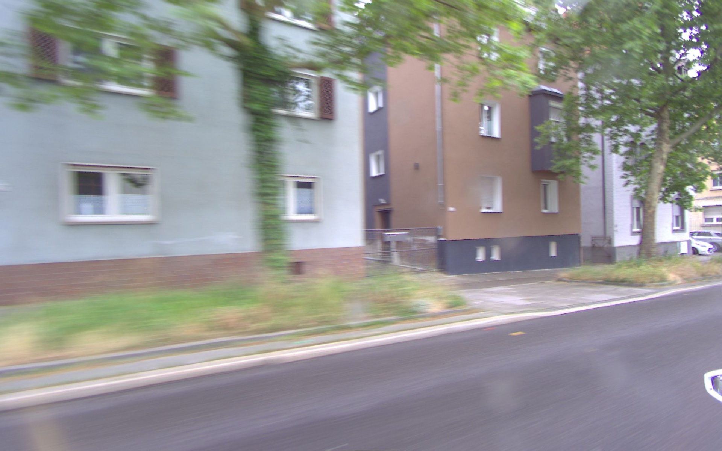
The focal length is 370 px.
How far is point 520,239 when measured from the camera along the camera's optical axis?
1698 cm

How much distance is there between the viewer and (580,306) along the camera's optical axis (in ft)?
23.9

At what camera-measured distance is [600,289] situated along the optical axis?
9.26 metres

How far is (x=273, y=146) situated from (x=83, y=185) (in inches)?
363

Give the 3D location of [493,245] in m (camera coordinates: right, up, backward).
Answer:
(5.74, -0.73, -16.39)

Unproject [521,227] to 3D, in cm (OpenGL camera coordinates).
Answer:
(724, 3, -1700)

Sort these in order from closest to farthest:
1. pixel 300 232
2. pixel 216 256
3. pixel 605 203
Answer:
pixel 216 256
pixel 300 232
pixel 605 203

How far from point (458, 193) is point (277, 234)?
10.5 metres

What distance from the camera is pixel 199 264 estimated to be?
10.1 meters

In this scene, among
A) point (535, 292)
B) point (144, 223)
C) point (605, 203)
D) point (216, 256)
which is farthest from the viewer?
point (605, 203)

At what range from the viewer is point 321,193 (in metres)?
12.0

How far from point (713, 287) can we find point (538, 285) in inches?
179

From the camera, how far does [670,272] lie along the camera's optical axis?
424 inches

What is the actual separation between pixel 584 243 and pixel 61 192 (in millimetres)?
25064

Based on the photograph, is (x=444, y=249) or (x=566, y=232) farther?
(x=566, y=232)

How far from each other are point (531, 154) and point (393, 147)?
6450mm

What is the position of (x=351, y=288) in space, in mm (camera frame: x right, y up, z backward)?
(-212, -957, -6113)

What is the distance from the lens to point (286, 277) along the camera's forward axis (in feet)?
19.7

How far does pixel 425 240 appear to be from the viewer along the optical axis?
15.5 metres

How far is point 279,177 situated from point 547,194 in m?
16.5

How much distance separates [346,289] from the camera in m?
6.08

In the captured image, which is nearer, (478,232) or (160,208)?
(160,208)

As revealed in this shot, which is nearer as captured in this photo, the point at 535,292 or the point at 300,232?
the point at 535,292
